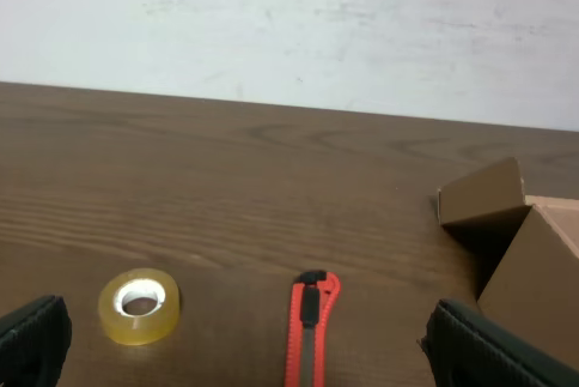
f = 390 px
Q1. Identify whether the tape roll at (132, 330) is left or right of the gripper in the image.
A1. left

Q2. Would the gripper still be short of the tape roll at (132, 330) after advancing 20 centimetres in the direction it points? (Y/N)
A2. N

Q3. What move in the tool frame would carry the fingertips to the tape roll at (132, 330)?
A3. 7.6 centimetres left, 13.2 centimetres down and 11.9 centimetres forward

